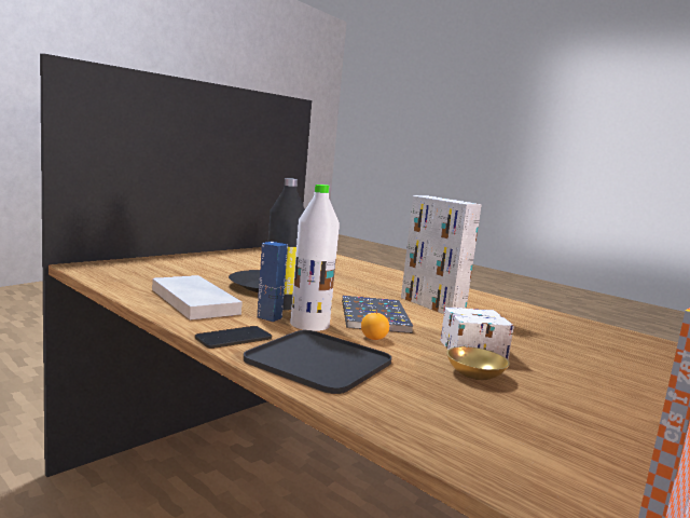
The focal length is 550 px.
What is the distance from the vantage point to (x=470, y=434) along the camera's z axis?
805mm

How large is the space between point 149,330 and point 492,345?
71.0cm

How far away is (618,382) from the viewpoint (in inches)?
42.36

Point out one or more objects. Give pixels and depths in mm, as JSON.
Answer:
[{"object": "bottle", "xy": [315, 263], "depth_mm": 1155}, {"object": "bowl", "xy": [479, 360], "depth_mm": 1071}, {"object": "box", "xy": [272, 281], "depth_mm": 1199}]

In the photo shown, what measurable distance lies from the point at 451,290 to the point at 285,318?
1.425 ft

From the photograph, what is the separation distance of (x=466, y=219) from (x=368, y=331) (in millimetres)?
409

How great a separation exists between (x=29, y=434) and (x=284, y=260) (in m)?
1.30

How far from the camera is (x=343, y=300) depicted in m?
1.39

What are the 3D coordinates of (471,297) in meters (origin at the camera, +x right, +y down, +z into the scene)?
(0.369, 0.112, 1.633)

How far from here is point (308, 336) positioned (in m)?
1.14

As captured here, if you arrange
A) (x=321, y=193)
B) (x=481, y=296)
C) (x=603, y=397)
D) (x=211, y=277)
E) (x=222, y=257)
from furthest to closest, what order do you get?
(x=222, y=257) > (x=481, y=296) > (x=211, y=277) > (x=321, y=193) > (x=603, y=397)

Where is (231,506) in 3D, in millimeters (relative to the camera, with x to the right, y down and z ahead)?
(-338, 734, 1603)

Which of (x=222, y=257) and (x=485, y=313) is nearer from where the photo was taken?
(x=485, y=313)

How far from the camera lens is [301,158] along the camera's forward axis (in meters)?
2.16

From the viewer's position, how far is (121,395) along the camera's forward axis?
1763mm

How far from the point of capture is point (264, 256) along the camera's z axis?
119.9cm

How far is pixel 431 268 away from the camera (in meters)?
1.45

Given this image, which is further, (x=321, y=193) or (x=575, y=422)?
(x=321, y=193)
